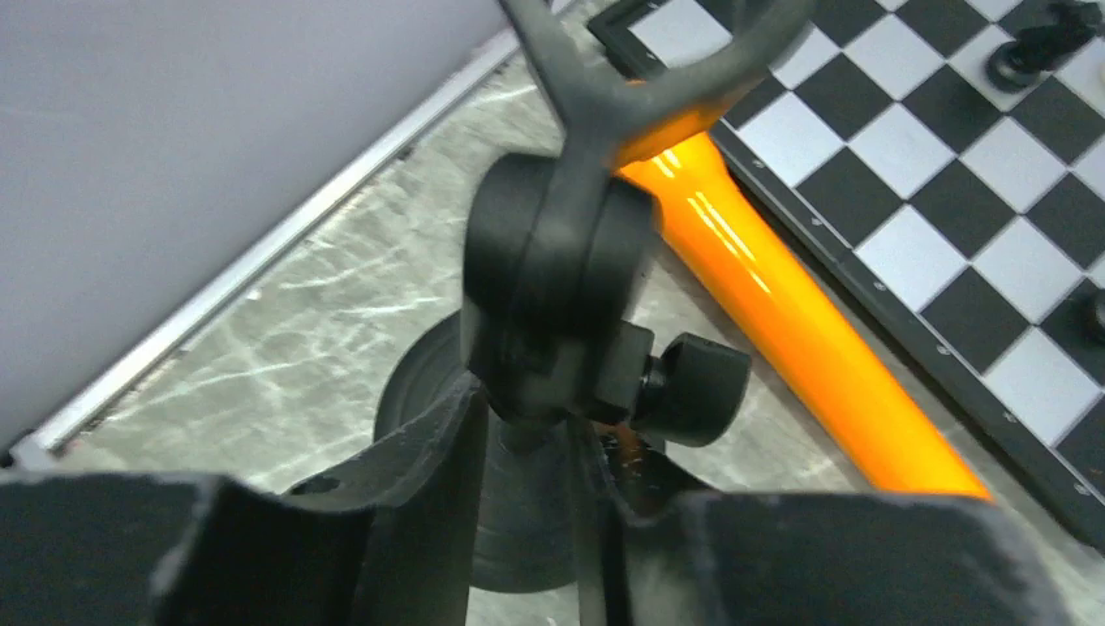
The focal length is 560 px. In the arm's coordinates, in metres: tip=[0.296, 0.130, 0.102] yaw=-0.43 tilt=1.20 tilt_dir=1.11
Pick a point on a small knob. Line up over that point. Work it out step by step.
Small knob: pixel (696, 378)
Spot straight below the gripper: (528, 382)
Error right in the picture ≈ 0.032 m
Error up in the picture ≈ -0.006 m
Picture right, in the arm's axes = (cos(yaw), sin(yaw)) = (cos(-0.43), sin(-0.43)) = (0.909, -0.417)
Picture up, in the arm's axes = (-sin(yaw), cos(yaw)) = (0.417, 0.909)
Move = error right * picture right + error up * picture up = 0.032 * (0.909, -0.417) + (-0.006) * (0.417, 0.909) = (0.027, -0.019) m
New position = tip + move = (0.296, 0.130) + (0.027, -0.019) = (0.323, 0.111) m
Distance to move = sqrt(0.027^2 + (-0.019)^2) = 0.033 m
Lined up before moving (within 0.02 m)? 0.033 >= 0.02, so no
